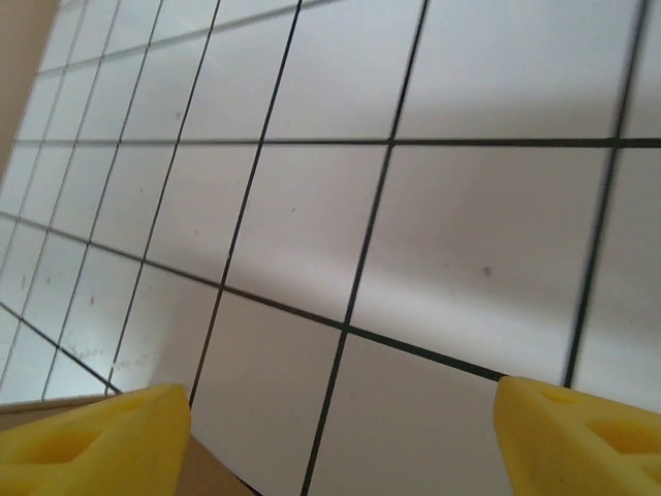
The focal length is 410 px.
<question>How far does the brown corrugated cardboard sheet at pixel (205, 475) sit to either side of the jaws?
a. 2.9 in left
b. 2.9 in right</question>
<answer>a</answer>
<question>Looking down the gripper's axis, how far ahead of the tips is the brown corrugated cardboard sheet at pixel (205, 475)?
a. 3.1 in
b. 2.1 in
c. 4.8 in</question>
<answer>a</answer>
